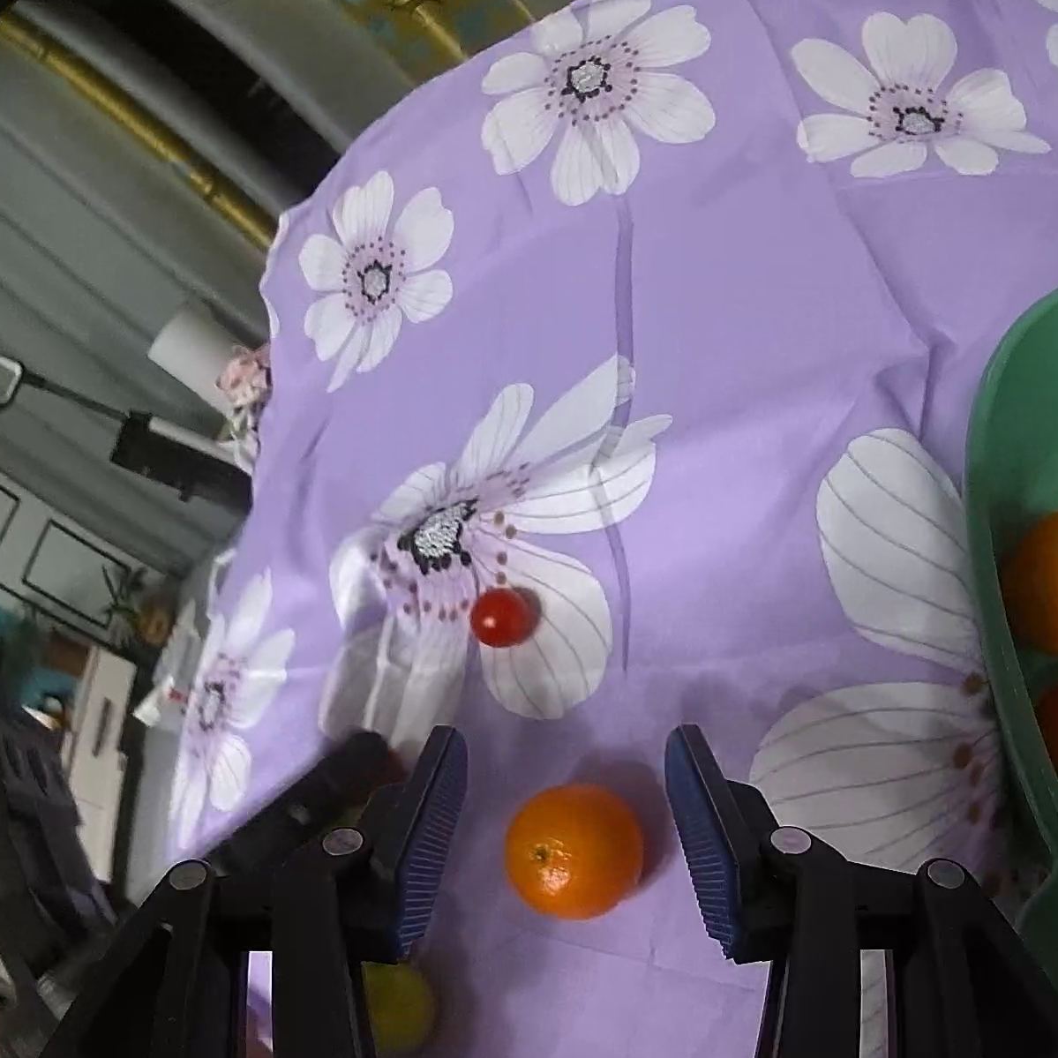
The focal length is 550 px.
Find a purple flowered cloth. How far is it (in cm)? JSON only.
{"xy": [749, 284], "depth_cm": 25.8}
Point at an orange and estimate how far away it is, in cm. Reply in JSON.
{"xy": [574, 851], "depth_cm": 14.4}
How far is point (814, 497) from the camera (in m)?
0.170
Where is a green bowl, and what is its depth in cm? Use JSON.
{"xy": [1005, 487], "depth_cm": 11.0}
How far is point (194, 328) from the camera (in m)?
0.843
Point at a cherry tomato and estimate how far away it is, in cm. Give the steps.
Position in the image: (502, 618)
Edges: (469, 618), (538, 618)
Size in the image = 538 - 469 = 69 px
True size ≈ 3.0 cm
Distance = focal length × true size / size in the image = 550 × 3.0 / 69 = 23.9 cm
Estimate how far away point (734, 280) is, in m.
0.267
